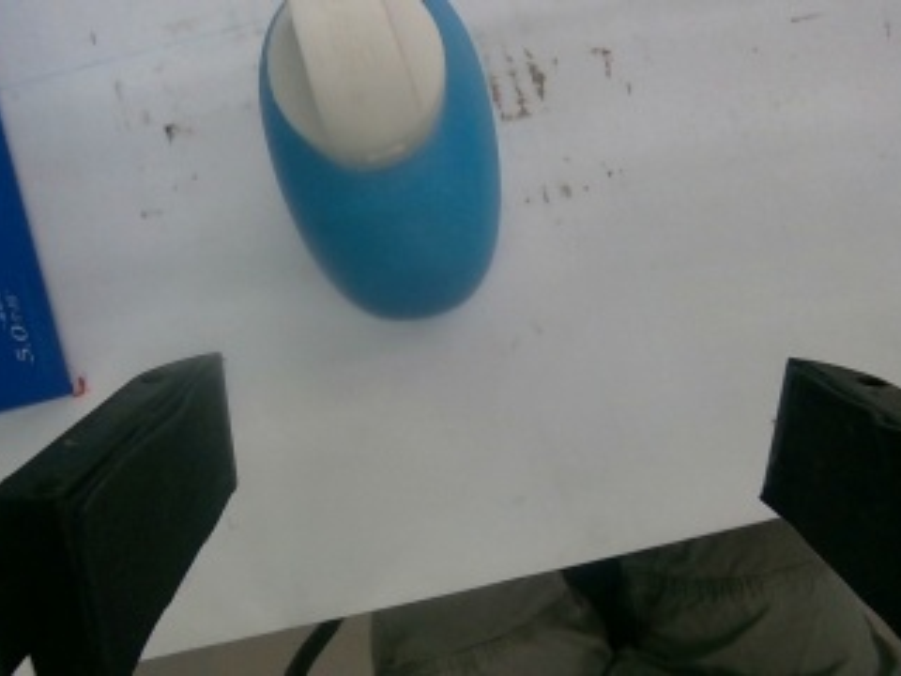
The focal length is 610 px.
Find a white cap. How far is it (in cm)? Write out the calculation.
Location: (356, 49)
Endpoints: (271, 84), (443, 84)
Size in the image = 443 − 271 = 172 px
Physical size ≈ 3.2 cm
Depth = focal length × physical size ÷ size in the image = 610 × 3.2 ÷ 172 = 11.3 cm
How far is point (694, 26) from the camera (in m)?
0.292
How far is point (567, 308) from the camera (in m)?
0.301
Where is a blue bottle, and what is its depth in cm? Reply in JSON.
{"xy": [373, 83], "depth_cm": 11.0}
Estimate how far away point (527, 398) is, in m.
0.304
